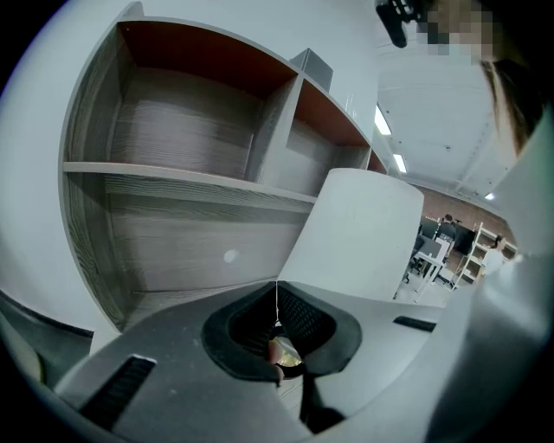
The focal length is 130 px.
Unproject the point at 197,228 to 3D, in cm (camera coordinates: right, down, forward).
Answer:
(-17.6, 1.8, 26.6)

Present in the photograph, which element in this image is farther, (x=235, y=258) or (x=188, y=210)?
(x=235, y=258)

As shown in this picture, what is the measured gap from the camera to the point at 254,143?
0.796 ft

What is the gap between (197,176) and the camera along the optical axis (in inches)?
5.18

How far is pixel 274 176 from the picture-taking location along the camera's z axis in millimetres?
190

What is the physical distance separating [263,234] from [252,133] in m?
0.259

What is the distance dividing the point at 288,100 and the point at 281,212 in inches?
10.64

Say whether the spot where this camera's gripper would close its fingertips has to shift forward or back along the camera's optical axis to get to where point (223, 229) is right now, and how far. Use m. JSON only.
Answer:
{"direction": "forward", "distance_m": 0.191}

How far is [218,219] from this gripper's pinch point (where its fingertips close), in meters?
0.232

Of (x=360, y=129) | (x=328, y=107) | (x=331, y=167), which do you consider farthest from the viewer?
(x=331, y=167)

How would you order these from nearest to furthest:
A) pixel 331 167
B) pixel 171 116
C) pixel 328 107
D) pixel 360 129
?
pixel 171 116, pixel 328 107, pixel 360 129, pixel 331 167

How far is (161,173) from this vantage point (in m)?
0.108

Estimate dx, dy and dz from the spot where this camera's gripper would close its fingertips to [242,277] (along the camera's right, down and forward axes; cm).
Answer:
(-11.5, 12.6, 27.7)

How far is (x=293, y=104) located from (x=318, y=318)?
0.249m

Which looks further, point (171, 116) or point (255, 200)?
point (255, 200)

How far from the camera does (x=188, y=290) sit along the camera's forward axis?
29.4cm

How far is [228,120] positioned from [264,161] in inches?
5.23

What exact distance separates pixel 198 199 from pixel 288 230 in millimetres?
276

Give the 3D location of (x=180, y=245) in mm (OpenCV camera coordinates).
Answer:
(-218, 56, 255)

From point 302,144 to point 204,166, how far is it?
0.258m

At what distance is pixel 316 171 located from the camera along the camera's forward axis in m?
0.391

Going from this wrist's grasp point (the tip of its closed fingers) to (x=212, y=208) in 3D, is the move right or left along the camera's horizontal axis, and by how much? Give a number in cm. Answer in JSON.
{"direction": "left", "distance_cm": 14.8}

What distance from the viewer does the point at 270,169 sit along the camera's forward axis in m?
0.190

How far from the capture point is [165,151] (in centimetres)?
18.0

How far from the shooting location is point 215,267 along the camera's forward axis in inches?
12.81

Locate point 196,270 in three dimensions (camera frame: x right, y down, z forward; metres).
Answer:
(-0.208, 0.129, 0.294)

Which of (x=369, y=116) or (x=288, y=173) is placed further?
(x=369, y=116)
